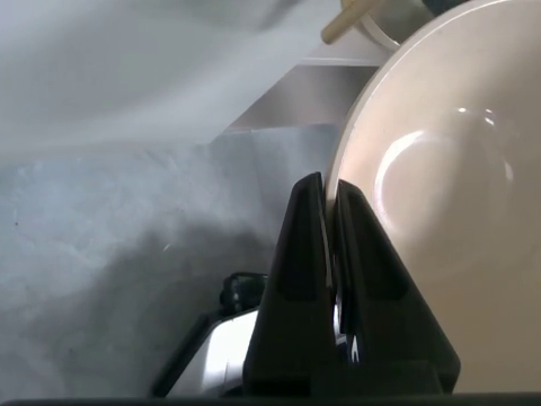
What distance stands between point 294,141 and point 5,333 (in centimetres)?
62.2

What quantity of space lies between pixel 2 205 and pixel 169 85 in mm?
443

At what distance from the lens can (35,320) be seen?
64.0 cm

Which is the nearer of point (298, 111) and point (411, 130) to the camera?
point (411, 130)

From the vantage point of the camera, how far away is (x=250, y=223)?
783 mm

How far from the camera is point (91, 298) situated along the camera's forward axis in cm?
67.3

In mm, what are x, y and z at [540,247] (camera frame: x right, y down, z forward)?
(134, 22, 172)

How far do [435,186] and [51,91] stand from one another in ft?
1.010

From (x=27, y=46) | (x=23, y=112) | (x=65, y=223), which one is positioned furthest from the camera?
(x=65, y=223)

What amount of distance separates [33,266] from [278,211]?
0.454 metres

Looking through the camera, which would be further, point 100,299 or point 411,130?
point 100,299

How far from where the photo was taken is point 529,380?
14.7cm

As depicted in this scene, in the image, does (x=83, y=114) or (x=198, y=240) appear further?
(x=198, y=240)

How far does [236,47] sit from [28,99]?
182 mm

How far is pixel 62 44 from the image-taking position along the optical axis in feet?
0.810

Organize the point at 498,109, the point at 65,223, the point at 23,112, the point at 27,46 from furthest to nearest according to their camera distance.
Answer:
the point at 65,223
the point at 23,112
the point at 27,46
the point at 498,109

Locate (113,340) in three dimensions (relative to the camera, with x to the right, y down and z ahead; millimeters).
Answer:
(-285, 250, 688)

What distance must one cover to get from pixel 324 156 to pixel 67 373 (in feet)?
2.137

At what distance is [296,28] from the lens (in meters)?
0.274

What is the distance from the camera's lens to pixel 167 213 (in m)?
0.716

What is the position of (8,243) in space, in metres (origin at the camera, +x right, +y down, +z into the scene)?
(-0.419, 0.065, 0.620)

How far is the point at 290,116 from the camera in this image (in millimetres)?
665

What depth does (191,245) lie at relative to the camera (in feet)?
2.416
